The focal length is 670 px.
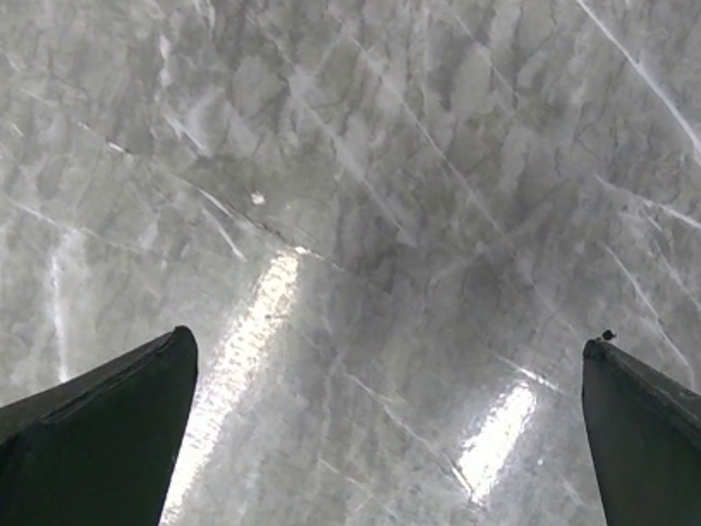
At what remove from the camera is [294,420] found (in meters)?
0.256

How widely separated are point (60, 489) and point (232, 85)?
185 millimetres

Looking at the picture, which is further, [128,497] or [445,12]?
[445,12]

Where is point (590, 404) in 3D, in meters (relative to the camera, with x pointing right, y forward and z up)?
(0.052, 0.140, -0.031)

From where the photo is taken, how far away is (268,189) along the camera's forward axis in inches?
10.01

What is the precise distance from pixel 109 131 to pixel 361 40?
0.327 feet

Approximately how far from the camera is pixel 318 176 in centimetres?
25.3

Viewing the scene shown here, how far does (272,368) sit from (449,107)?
0.386ft

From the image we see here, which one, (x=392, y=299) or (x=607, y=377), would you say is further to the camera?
(x=392, y=299)

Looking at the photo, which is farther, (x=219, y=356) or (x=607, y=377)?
(x=219, y=356)

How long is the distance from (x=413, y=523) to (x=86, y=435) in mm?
178

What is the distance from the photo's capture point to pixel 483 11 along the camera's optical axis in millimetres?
247

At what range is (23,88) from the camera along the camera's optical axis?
26.0cm

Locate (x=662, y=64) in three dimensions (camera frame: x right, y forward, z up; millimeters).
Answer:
(117, 242, 74)

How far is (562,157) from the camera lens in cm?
24.6

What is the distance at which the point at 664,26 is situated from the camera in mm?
241

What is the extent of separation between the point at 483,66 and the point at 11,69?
175 mm

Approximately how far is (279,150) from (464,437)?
5.04 inches

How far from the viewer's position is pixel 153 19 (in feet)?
0.840

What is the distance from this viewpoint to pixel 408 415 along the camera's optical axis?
0.252 m

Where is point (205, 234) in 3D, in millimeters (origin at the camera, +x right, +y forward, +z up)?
(-53, 256, 10)
